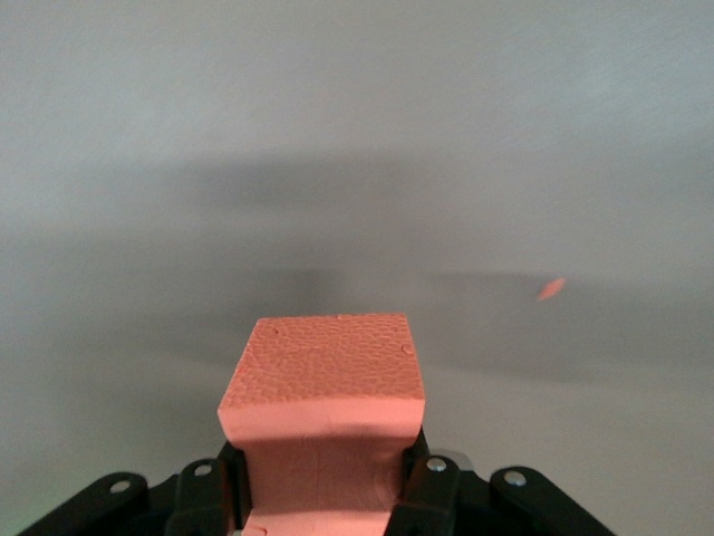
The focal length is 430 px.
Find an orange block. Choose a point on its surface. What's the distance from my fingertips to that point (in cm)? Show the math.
Where the fingertips would meet: at (331, 427), depth ~ 16.4 cm
Orange block: at (320, 407), depth ~ 11.9 cm
Forward = object depth - fingertip depth = 11.9 - 16.4 = -4.5 cm
Right of the fingertips ~ 0.0 cm
Down from the fingertips ~ -2.2 cm
Total distance = sqrt(forward**2 + right**2 + down**2) = sqrt((-4.5)**2 + 0.0**2 + (-2.2)**2) = 5.0 cm
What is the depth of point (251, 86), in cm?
26.0
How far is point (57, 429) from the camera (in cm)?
38.5
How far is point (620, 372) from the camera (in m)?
0.266
